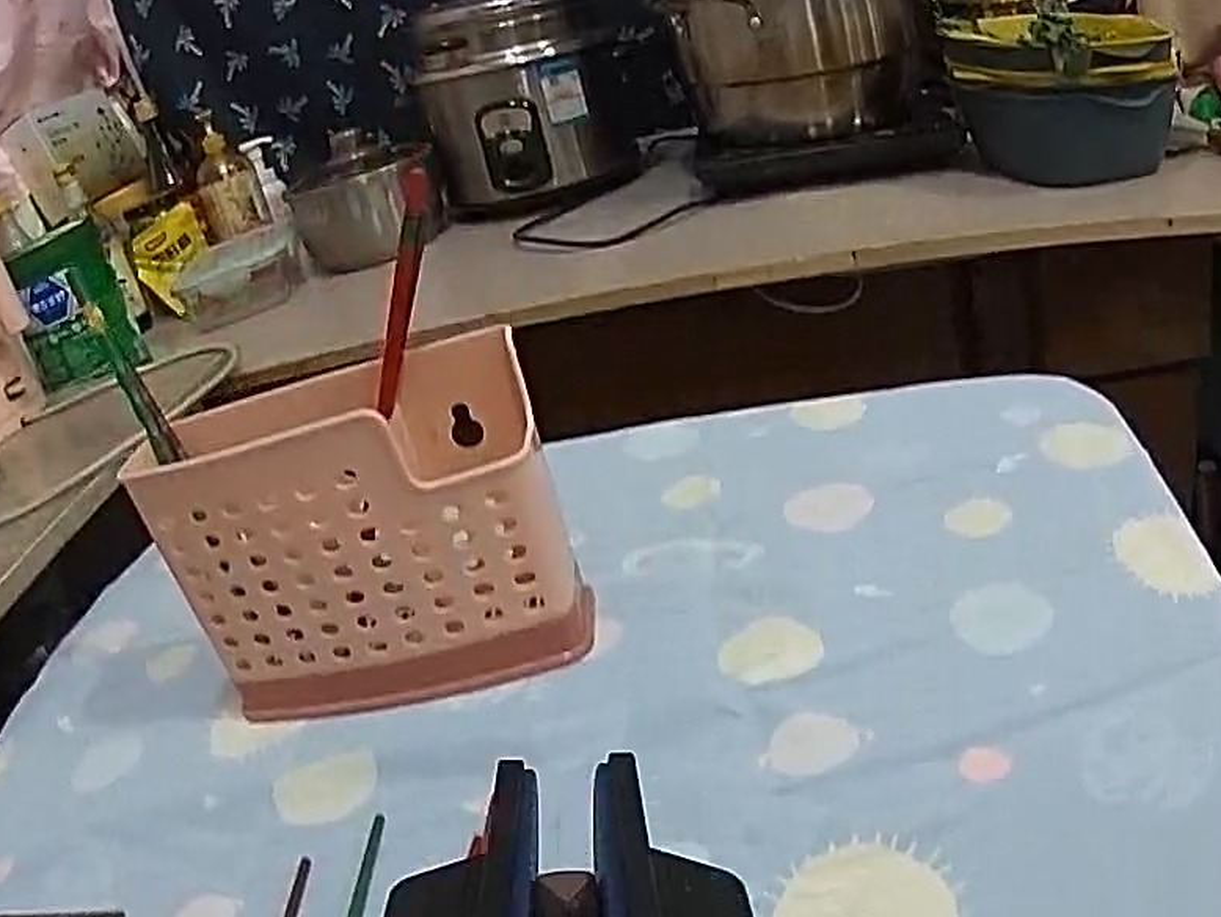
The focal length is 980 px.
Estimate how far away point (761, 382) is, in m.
0.909
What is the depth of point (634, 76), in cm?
124.4
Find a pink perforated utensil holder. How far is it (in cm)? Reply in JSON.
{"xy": [355, 556], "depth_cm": 41.9}
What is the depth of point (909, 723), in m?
0.356
